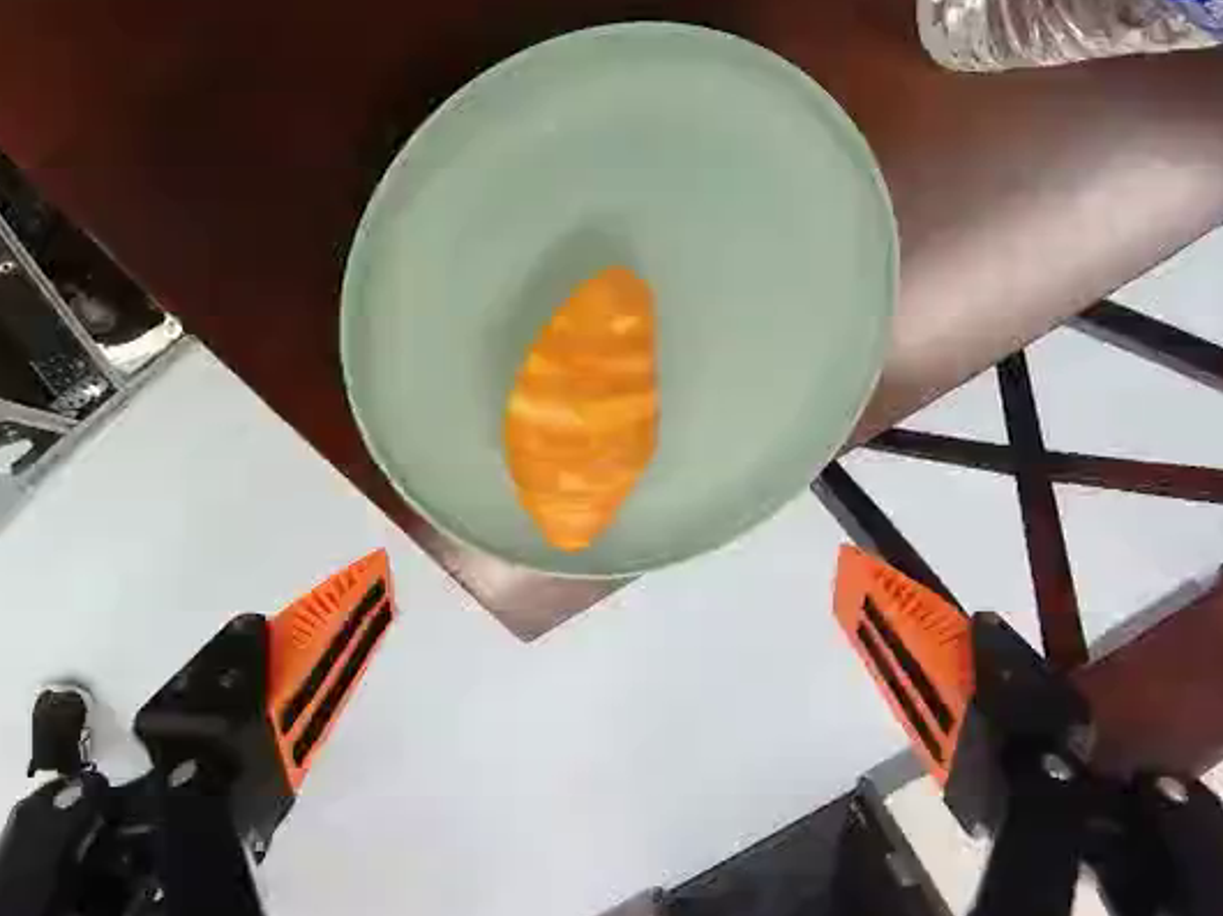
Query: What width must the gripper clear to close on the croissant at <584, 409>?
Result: 6.5 cm.
